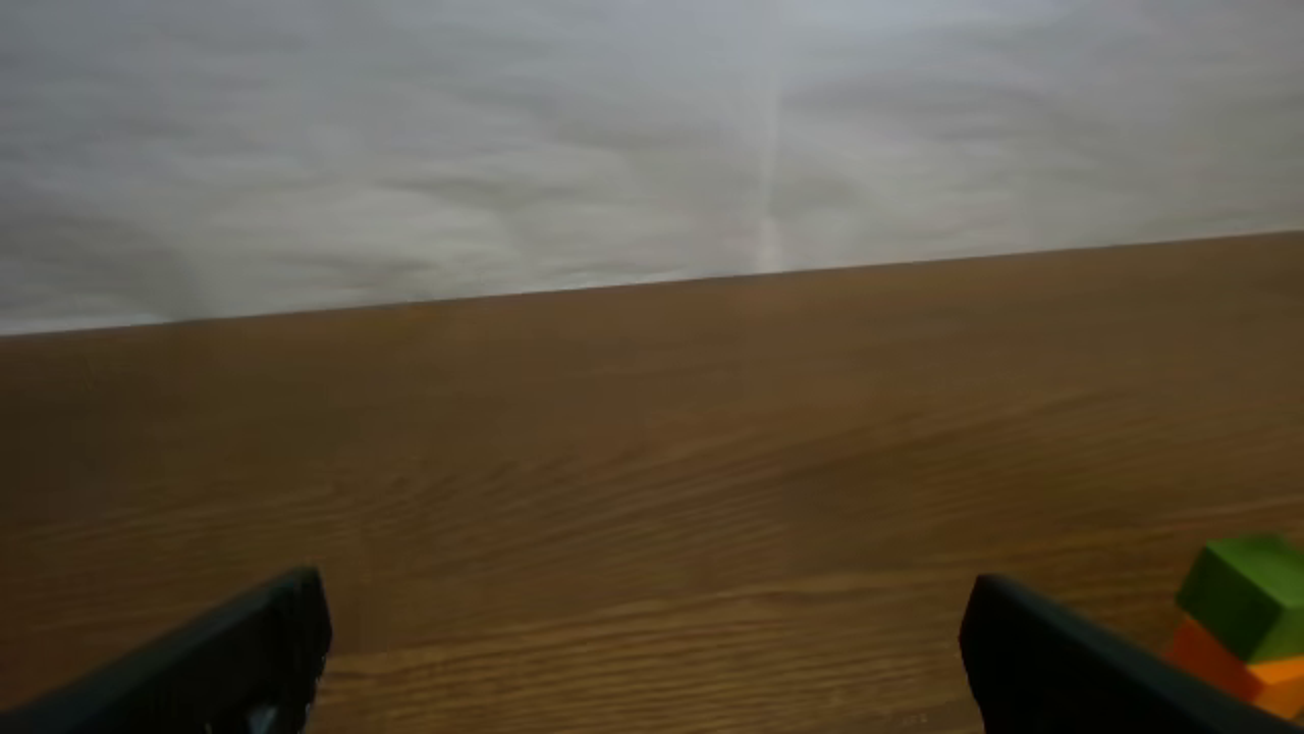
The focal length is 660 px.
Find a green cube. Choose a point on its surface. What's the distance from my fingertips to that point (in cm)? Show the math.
Where the fingertips would meet: pixel (640, 612), depth ≈ 9.7 cm
Green cube: pixel (1243, 590), depth ≈ 21.0 cm
Forward = object depth − fingertip depth = 21.0 − 9.7 = 11.3 cm
Right of the fingertips ≈ 19.4 cm
Down from the fingertips ≈ 3.5 cm
Straight-line distance = √(forward² + right² + down²) = √(11.3² + 19.4² + 3.5²) = 22.7 cm
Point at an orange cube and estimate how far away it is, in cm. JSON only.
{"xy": [1266, 684], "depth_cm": 20.8}
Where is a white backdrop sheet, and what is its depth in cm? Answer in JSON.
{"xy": [278, 153], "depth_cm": 54.0}
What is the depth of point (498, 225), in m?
0.603
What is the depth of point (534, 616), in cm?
30.8
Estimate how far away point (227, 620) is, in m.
0.079
